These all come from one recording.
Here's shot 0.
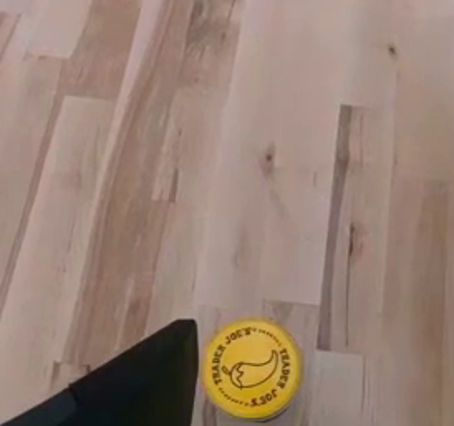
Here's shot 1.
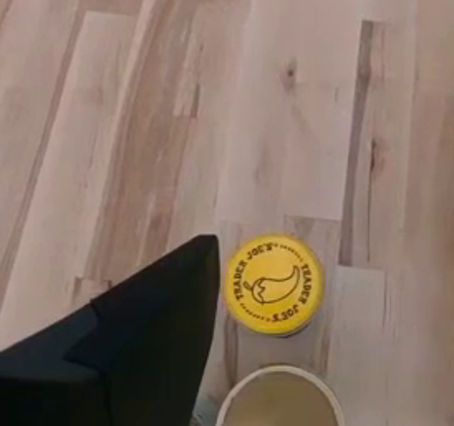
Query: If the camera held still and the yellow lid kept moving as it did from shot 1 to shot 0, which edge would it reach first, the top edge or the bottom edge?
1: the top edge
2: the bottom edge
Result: 2: the bottom edge
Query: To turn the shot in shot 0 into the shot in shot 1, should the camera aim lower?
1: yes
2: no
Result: 1: yes
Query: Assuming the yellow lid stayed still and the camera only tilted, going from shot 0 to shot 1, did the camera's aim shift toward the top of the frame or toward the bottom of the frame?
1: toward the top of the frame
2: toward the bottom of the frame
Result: 2: toward the bottom of the frame
